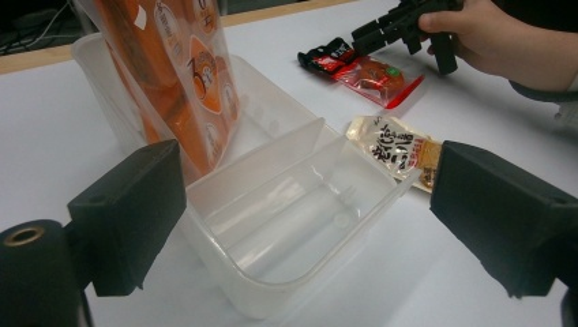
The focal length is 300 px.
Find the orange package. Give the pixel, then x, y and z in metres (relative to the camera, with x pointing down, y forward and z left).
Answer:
[184, 75], at (-0.055, 0.183, 0.065)

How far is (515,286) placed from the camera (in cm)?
6.8

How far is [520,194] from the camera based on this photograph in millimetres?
67

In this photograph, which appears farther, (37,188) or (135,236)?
(37,188)

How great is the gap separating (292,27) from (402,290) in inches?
16.71

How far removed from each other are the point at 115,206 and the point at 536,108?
1.762ft

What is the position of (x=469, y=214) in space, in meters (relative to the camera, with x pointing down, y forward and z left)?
(0.014, 0.081, -0.050)

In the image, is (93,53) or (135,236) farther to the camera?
(93,53)

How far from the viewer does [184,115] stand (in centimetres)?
18.5

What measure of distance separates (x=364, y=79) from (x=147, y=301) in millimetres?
329

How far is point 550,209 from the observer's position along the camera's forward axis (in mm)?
60

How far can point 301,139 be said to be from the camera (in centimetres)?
23.4

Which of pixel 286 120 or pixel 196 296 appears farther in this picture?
pixel 286 120

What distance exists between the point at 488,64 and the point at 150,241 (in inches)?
16.82

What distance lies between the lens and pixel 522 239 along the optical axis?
0.216ft

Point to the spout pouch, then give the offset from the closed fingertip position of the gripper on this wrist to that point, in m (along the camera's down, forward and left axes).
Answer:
(398, 150), offset (-0.009, 0.197, -0.108)

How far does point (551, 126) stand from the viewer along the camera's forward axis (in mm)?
395

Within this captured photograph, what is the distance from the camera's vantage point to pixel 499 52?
343 millimetres

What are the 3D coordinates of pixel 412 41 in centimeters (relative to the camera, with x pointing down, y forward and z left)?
(-15.8, 38.0, -15.9)
